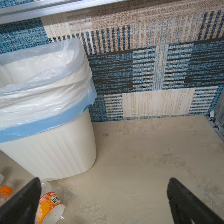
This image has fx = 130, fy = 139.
**Homework: given the wrist camera view, must the robot's hand move up or down to point directly at the orange-labelled bottle located at (50, 204)?**
Going by the hand-eye camera, the hand must shift toward the orange-labelled bottle located at (50, 204) down.

**How much does the wrist need to advance for the fingertips to be even with the orange-labelled bottle located at (50, 204)?**
In the pointing direction, the distance still to close between the jaws and the orange-labelled bottle located at (50, 204) is 4.5 inches.

**How far must the arm move sideways so the gripper is aligned with the orange-labelled bottle located at (50, 204)?**
In the left-right direction, the orange-labelled bottle located at (50, 204) is displaced from the claw by 4.7 inches to the left.

